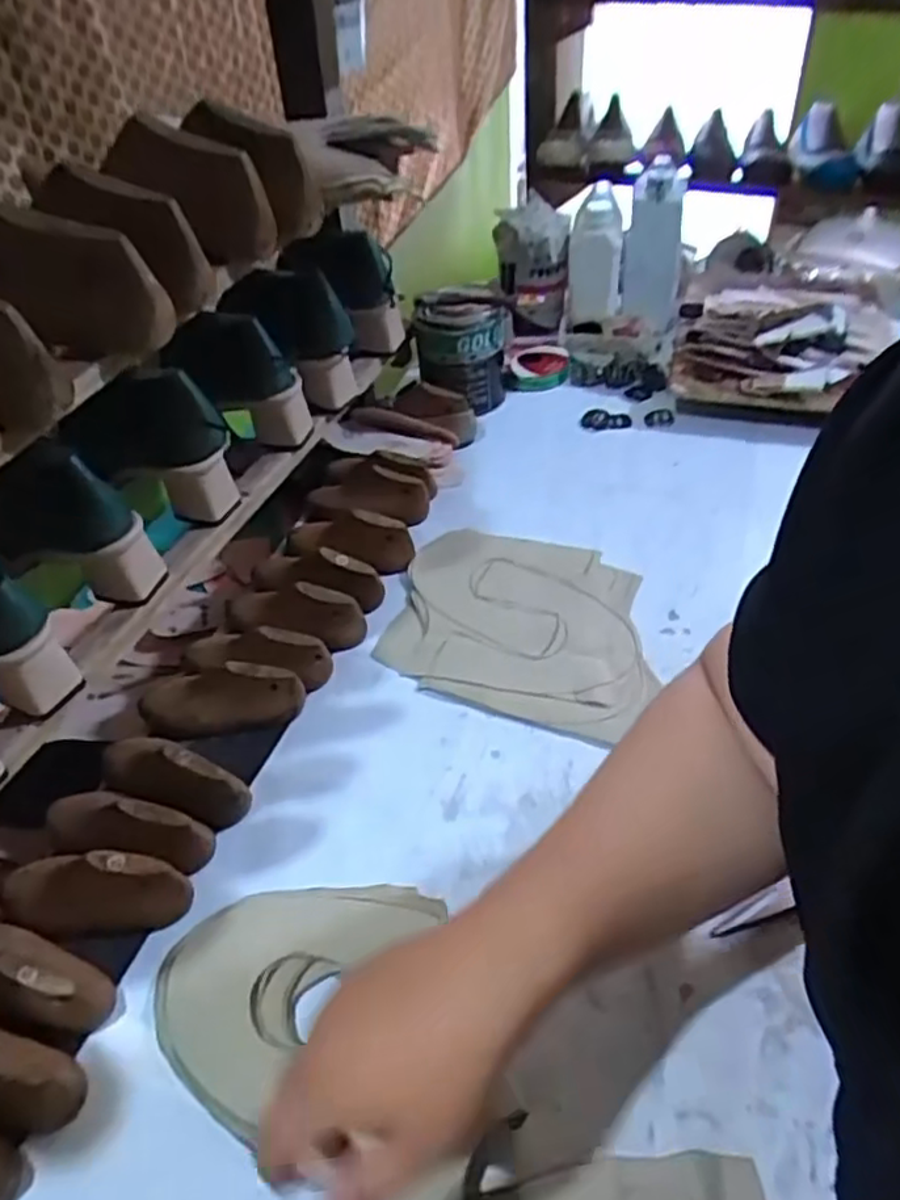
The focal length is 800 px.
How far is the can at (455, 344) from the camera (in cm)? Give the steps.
Edges: (476, 286), (476, 416)
True size ≈ 16.1 cm
Size in pixels = 416 - 286 = 130 px
Distance from the camera = focal length · true size / size in pixels = 800 · 16.1 / 130 = 99.1 cm
